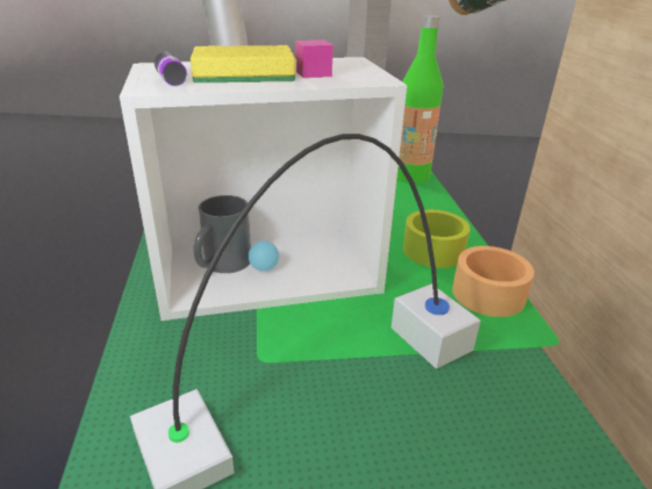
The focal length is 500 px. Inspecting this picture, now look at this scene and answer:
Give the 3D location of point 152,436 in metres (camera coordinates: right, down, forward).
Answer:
(-0.155, 0.172, 0.441)

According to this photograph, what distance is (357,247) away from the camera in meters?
0.74

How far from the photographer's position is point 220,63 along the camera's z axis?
51.8 centimetres

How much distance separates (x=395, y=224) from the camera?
847mm

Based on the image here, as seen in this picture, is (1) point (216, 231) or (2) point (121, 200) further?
(2) point (121, 200)

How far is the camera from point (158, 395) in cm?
51.6

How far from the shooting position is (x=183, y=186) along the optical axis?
69.4 centimetres

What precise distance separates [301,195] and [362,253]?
0.13 m

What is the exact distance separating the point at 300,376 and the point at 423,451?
0.491 ft

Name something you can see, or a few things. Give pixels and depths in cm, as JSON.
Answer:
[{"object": "battery", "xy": [170, 69], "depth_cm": 50.1}, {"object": "sponge", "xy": [243, 64], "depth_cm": 52.3}, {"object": "cube", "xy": [314, 58], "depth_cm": 54.7}]

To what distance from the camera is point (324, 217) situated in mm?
776

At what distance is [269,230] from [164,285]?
21.4cm

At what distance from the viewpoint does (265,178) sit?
0.72 metres

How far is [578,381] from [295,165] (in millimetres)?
790

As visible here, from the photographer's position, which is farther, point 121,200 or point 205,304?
point 121,200

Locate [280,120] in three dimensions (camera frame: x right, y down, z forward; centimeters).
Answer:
(-6.2, -17.1, 67.9)

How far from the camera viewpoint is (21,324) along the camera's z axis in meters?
1.73
